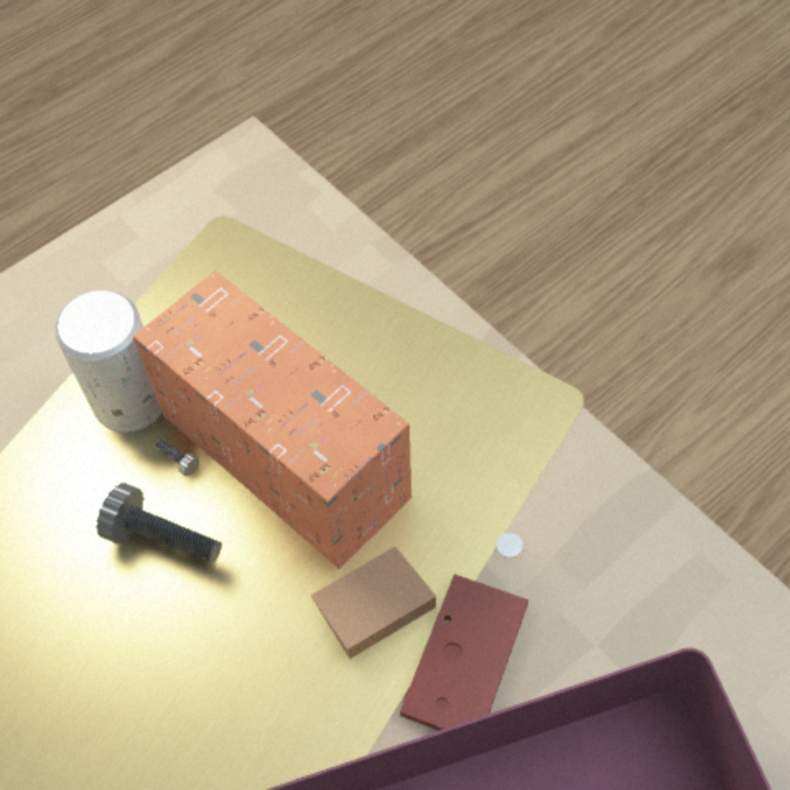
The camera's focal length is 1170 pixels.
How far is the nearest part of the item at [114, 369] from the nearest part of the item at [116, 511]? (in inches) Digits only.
2.4

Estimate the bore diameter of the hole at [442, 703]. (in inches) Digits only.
0.4

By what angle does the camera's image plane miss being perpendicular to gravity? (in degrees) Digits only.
31

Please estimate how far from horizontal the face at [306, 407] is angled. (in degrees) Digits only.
0

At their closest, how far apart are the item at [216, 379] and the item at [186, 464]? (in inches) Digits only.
0.4

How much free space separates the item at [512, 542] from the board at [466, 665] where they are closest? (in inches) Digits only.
1.2

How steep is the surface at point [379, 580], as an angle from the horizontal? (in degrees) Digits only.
21

